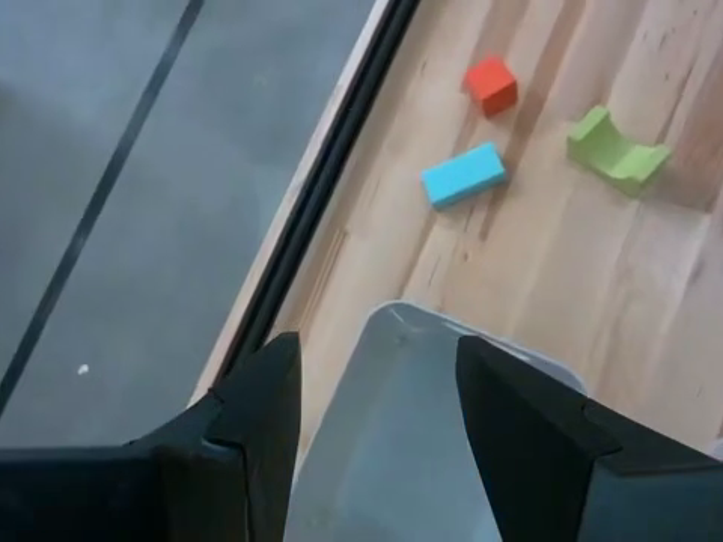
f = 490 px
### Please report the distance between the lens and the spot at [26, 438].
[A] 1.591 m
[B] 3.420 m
A

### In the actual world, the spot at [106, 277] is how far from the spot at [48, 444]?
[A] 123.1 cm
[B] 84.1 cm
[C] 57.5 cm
C

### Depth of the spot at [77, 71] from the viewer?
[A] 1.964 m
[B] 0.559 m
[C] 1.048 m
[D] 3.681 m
A

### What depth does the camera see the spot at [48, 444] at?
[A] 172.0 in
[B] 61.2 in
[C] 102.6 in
B

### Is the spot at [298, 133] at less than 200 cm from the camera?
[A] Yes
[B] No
A

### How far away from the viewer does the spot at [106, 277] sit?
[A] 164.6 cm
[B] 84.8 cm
A

